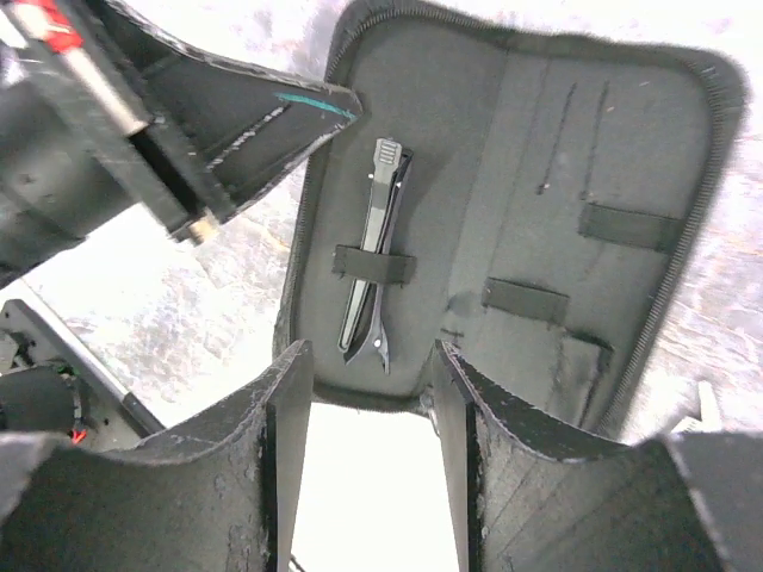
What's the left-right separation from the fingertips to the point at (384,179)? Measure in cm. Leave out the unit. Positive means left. -0.6
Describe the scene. An open dark zippered case lies on a pale, marbled surface, with a grey and black hinged tool held under one of its elastic straps. Two dark gripper fingers reach in from the bottom of the view. Part of another dark mechanical device shows at the upper left, with more equipment at the lower left.
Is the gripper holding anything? No, its fingers are open and there is nothing gripped between them.
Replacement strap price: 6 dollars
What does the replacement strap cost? The replacement strap costs 6 dollars.
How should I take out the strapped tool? Grip it gently by its exposed upper end and slide it lengthwise out of the elastic strap.
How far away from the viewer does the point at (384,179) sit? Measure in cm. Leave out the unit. 25.4
